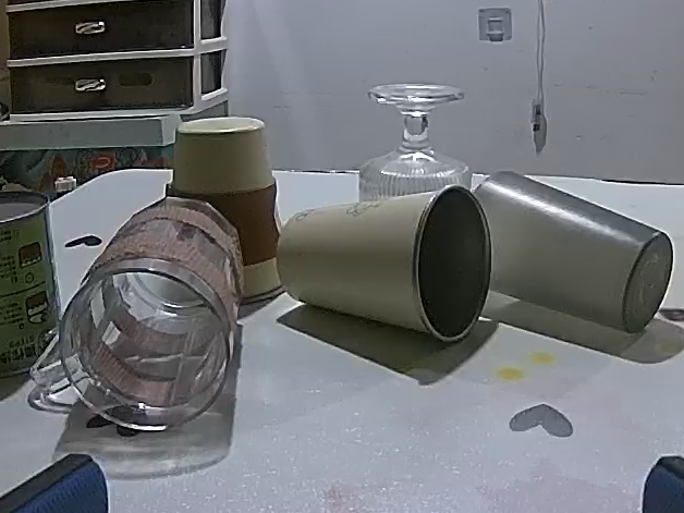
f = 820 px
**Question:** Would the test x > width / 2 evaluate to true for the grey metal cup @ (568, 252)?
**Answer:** Yes

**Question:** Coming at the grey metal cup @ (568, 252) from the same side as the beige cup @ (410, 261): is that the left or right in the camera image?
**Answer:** Left

